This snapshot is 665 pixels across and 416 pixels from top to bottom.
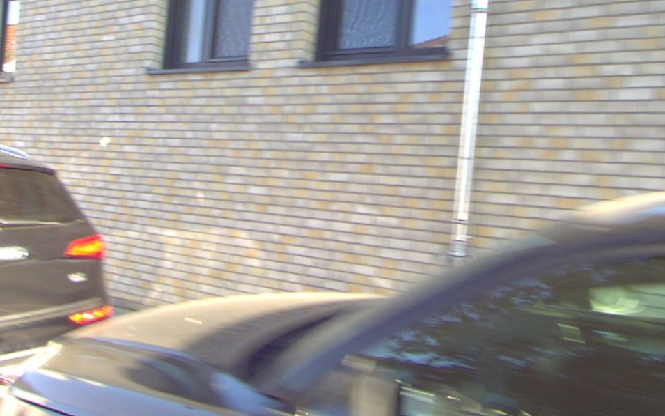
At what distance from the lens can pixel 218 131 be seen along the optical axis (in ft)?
21.8

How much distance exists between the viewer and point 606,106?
473cm

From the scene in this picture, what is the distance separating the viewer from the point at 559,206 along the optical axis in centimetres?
490

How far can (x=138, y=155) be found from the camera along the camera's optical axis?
23.9 ft

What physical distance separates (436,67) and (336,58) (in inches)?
45.0

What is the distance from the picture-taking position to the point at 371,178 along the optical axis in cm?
571

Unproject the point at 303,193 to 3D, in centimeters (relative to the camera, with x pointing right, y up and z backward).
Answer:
(-26, 12, -609)

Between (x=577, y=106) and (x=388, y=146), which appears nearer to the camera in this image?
(x=577, y=106)

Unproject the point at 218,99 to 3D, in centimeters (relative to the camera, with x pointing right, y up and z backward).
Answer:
(-112, 102, -669)

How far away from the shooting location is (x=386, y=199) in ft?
18.4

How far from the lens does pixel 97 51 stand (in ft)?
25.4

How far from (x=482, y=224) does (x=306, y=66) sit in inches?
81.3

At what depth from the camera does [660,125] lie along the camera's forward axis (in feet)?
15.0

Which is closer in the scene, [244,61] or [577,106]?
[577,106]

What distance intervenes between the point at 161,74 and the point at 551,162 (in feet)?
13.4

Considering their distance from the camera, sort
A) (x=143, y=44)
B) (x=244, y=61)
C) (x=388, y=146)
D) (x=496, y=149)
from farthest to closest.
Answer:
1. (x=143, y=44)
2. (x=244, y=61)
3. (x=388, y=146)
4. (x=496, y=149)

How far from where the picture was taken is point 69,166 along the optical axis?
7.91 metres

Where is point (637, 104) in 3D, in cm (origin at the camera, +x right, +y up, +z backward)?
(201, 65, -465)

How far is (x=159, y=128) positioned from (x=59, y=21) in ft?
7.53

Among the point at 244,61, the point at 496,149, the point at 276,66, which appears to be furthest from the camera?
the point at 244,61

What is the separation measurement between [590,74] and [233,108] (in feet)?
10.7

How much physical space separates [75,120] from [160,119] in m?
1.43

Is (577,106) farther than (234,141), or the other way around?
(234,141)
